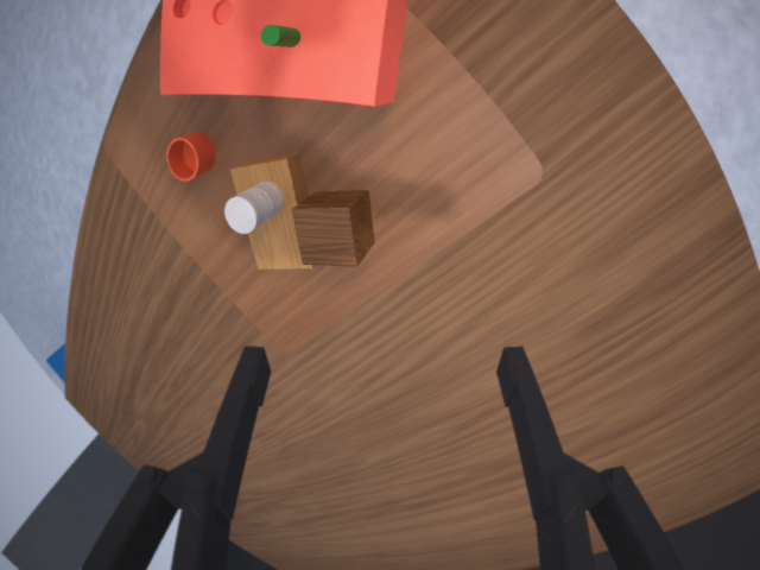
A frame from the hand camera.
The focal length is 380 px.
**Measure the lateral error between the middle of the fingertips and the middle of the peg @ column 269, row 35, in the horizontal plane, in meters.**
0.133

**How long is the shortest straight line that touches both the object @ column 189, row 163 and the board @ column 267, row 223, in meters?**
0.027

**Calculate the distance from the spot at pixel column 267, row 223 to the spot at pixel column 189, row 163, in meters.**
0.090

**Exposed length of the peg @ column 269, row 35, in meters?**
0.021

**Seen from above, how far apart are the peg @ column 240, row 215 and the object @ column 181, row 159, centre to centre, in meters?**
0.079

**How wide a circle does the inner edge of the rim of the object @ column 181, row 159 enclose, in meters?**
0.030

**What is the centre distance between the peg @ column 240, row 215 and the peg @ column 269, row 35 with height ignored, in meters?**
0.107

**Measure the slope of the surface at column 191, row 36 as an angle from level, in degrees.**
0

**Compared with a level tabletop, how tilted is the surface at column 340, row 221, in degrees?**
0

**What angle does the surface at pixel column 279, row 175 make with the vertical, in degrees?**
90

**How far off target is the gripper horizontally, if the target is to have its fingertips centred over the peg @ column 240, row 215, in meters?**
0.115

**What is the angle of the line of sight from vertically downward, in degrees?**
35

